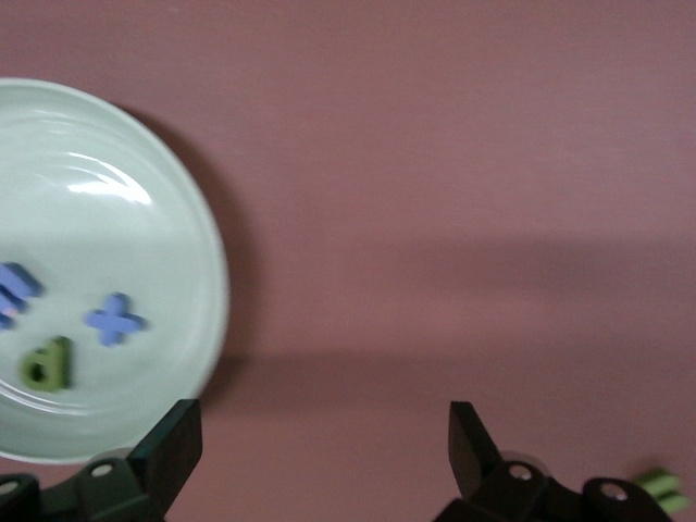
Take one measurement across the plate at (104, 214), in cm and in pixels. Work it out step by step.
Physical size ≈ 17.8 cm
Edges: (114, 107), (114, 448)
Size in pixels = 448 - 107 = 341 px
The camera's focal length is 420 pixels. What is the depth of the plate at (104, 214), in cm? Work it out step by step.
Depth = focal length × physical size / size in pixels = 420 × 17.8 / 341 = 21.9 cm
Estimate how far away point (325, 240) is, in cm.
23.4
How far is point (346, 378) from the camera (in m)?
0.246
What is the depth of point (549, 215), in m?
0.231
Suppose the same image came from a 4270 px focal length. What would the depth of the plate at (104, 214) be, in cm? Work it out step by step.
Depth = focal length × physical size / size in pixels = 4270 × 17.8 / 341 = 222.9 cm
